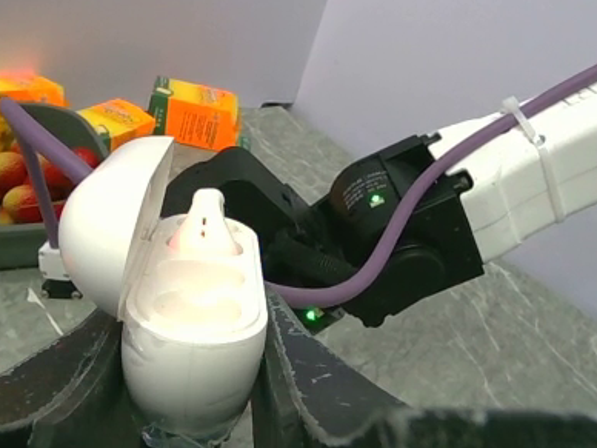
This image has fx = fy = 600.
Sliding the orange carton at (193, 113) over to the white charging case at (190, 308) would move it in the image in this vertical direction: down.
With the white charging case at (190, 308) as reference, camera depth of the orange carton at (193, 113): farther.
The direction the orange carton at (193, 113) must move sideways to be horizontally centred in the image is right.
